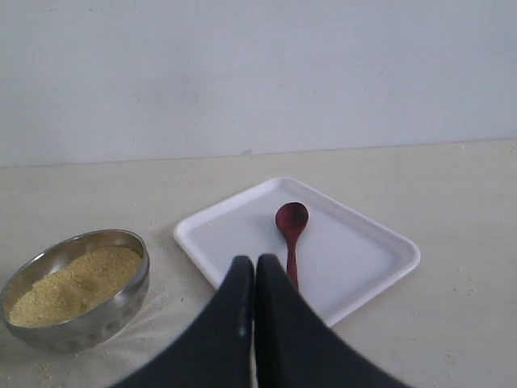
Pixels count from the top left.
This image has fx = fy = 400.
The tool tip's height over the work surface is two hundred fourteen millimetres.
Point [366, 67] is one hundred thirty-four millimetres above the work surface.
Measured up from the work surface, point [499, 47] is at one hundred forty-two millimetres.
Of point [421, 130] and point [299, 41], point [421, 130] is lower.
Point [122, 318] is thirty-six millimetres above the work surface.
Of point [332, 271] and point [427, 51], point [332, 271] is lower.
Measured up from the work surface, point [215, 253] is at zero millimetres.
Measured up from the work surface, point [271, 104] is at ninety-one millimetres.
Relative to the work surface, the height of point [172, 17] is two hundred forty-six millimetres.
